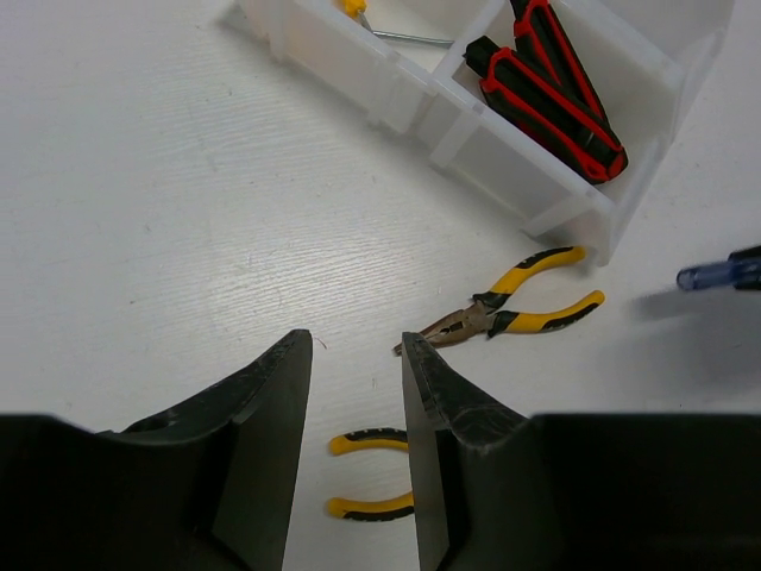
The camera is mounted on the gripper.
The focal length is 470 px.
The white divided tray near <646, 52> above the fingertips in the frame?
Yes.

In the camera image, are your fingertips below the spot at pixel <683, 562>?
No.

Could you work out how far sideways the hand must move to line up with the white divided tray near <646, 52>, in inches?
About 7.6 in right, I think.

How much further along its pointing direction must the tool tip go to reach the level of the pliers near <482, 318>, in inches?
Something like 4.5 in.

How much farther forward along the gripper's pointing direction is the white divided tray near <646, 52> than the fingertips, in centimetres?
The white divided tray near <646, 52>: 24.7 cm.

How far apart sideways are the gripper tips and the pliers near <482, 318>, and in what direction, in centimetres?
Roughly 8.4 cm right.

